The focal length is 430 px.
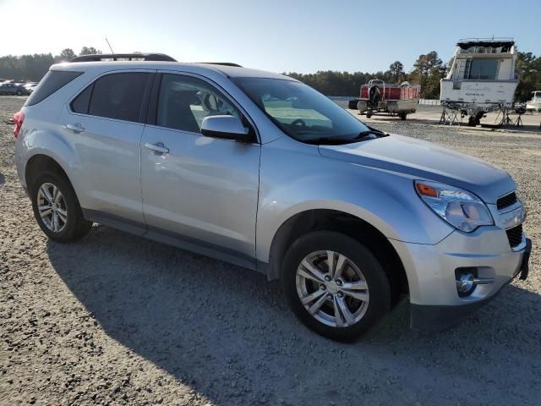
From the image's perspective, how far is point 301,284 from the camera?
296cm

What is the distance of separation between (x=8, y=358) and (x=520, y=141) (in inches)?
641

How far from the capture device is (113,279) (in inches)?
147

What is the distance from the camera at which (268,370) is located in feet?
8.55

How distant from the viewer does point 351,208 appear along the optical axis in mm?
2635

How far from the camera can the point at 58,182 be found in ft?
13.7

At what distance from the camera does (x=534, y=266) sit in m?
4.13

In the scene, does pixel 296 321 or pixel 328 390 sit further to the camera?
pixel 296 321

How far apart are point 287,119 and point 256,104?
0.26 metres

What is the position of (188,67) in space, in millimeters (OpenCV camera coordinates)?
(-681, -1120, 3539)

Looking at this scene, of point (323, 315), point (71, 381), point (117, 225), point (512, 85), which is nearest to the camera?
point (71, 381)

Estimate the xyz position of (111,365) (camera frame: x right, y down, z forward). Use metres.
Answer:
(-0.96, 0.98, 2.59)

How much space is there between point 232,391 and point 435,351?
139 cm

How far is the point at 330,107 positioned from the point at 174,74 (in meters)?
1.43

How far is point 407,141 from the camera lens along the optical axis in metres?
3.63

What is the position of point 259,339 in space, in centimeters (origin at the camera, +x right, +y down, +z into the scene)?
(-8, 93, 293)

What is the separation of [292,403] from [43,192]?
3.36 metres

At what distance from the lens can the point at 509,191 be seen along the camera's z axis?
2.86m

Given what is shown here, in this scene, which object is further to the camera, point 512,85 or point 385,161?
point 512,85

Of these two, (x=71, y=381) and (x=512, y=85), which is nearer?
(x=71, y=381)

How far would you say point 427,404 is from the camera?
2.35m

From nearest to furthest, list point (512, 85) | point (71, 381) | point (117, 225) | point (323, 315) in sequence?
point (71, 381) → point (323, 315) → point (117, 225) → point (512, 85)

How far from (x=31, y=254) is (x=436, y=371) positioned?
12.3 ft
